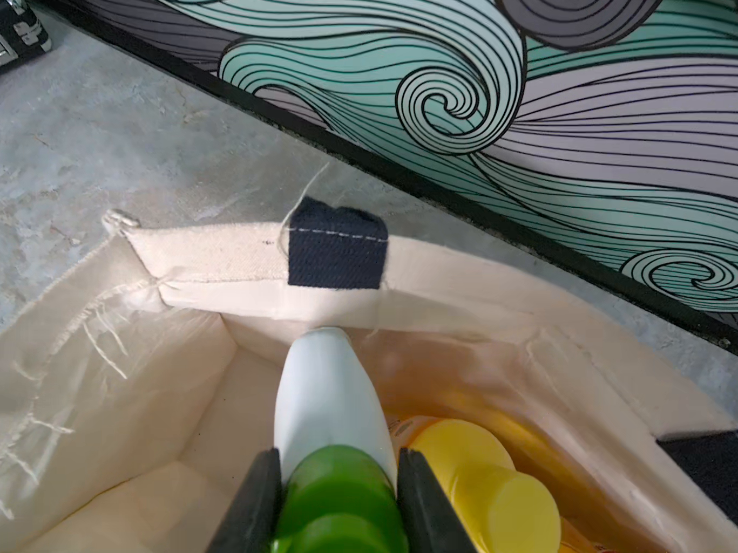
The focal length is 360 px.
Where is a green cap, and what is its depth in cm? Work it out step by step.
Position in the image: (339, 546)
Edge pixels: (279, 518), (401, 518)
Apparent size = 401 − 279 = 122 px
Physical size ≈ 2.3 cm
Depth = focal length × physical size / apparent size = 360 × 2.3 / 122 = 6.8 cm
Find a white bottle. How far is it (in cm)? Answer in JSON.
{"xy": [328, 404], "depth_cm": 10.4}
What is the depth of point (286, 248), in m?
0.140
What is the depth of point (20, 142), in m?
0.392
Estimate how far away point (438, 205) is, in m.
0.450
